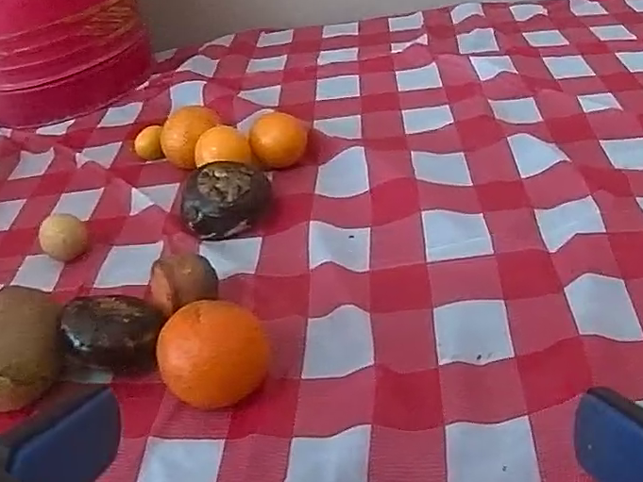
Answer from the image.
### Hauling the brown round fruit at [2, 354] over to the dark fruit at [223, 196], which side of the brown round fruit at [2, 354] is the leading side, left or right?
right

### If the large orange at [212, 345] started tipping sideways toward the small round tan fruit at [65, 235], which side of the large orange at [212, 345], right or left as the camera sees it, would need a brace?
left

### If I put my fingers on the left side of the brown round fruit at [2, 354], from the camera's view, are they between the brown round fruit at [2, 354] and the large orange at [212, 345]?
no

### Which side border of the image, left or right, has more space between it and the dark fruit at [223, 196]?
right

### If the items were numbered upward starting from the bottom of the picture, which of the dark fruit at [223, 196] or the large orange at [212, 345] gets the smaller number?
the large orange

